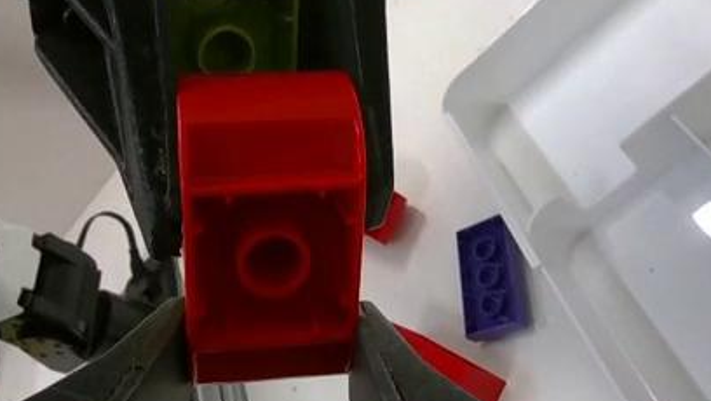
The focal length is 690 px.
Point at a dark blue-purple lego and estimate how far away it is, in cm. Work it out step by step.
Pixel: (494, 283)
Edge pixels: (461, 283), (523, 273)
Apparent size = sqrt((523 - 461)^2 + (283 - 273)^2) = 63 px
Actual size ≈ 3.4 cm
Distance = focal length * actual size / apparent size = 690 * 3.4 / 63 = 37.2 cm
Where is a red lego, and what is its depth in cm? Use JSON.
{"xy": [269, 140], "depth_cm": 11.8}
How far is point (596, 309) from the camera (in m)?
0.31
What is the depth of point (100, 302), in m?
0.56
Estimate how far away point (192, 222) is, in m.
0.12
